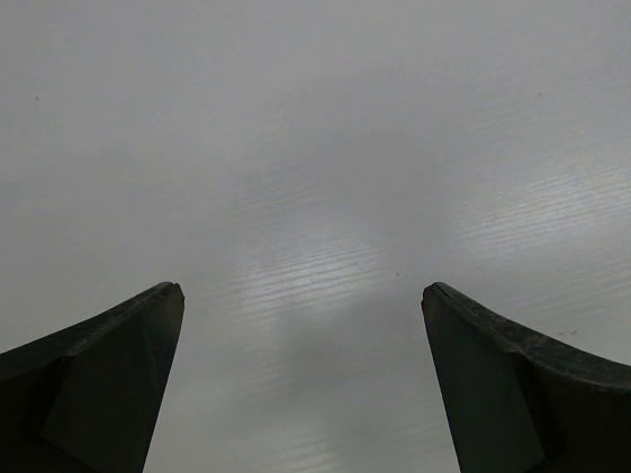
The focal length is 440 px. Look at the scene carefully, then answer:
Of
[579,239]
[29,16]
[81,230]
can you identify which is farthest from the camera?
[29,16]

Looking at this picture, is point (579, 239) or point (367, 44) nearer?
point (579, 239)

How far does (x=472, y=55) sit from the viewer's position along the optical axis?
0.27 metres

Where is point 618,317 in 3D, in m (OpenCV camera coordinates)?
(0.172, 0.046, 0.245)

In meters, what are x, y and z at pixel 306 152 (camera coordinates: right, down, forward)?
(-0.006, -0.052, 0.275)

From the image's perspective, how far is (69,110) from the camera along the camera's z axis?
293 mm

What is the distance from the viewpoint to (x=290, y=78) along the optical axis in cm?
28.3

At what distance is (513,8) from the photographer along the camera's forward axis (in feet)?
0.91

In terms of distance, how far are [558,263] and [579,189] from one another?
4.6cm

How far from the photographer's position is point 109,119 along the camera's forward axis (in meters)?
0.29

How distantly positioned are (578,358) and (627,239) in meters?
0.22

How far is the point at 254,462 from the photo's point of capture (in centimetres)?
25.2

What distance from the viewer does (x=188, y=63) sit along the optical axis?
0.29m

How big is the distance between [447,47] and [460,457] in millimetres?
244

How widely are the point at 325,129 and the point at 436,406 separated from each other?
17.7 centimetres

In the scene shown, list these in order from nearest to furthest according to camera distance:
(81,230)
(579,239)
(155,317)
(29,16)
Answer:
(155,317), (579,239), (81,230), (29,16)

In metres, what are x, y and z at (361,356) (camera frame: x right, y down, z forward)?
(0.027, 0.070, 0.255)

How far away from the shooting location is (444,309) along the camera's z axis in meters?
0.13

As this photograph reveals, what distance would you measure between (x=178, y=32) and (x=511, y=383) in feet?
0.98

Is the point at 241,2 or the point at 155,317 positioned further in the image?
the point at 241,2

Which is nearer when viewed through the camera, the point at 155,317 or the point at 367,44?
the point at 155,317

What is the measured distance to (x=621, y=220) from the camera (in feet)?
0.83

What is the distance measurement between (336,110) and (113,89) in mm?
150
